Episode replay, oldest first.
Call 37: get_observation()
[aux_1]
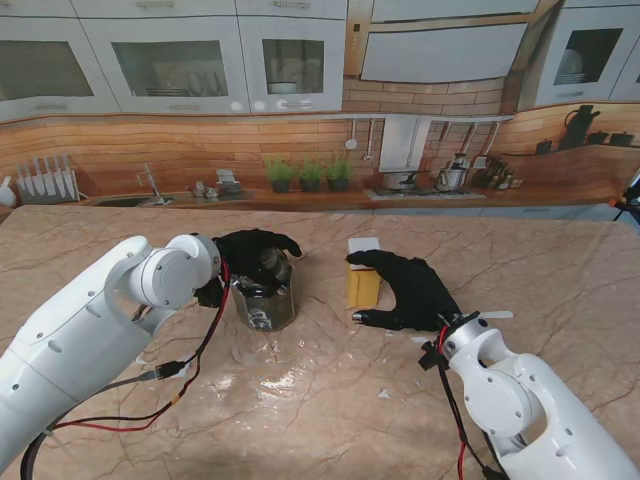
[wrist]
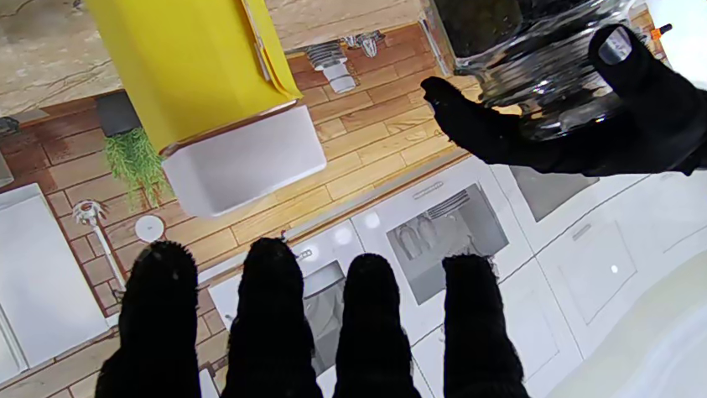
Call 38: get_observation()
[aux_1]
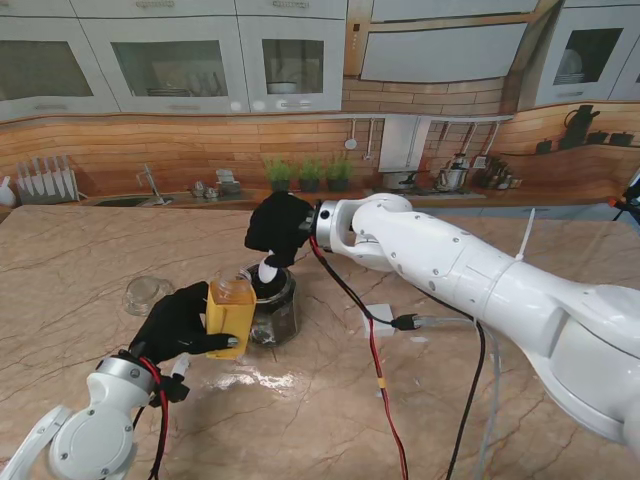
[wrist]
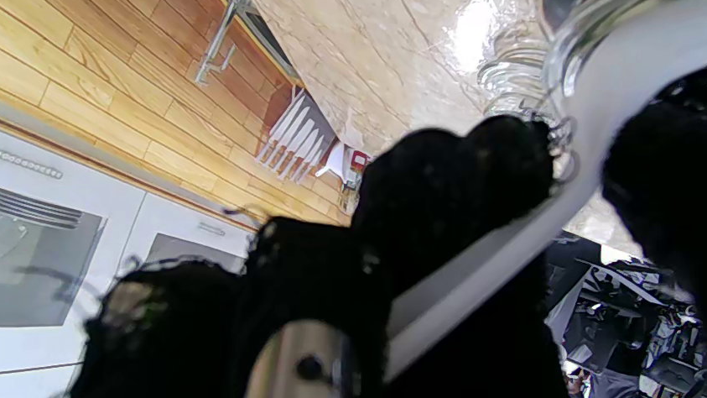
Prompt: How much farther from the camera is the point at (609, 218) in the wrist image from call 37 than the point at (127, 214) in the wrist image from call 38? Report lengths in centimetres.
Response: 42

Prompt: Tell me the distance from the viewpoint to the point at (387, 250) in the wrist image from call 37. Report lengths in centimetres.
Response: 69

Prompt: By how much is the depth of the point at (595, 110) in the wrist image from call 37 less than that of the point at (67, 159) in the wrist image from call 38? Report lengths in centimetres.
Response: 19

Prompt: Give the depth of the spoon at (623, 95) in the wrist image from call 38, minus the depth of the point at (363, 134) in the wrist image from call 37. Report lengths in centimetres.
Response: -63

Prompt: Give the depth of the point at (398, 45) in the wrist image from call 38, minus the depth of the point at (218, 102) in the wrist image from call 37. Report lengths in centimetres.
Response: 19

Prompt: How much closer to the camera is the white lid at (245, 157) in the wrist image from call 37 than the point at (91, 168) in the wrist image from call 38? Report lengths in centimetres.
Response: 27

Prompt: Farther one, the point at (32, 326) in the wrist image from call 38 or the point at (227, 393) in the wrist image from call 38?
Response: point at (32, 326) in the wrist image from call 38

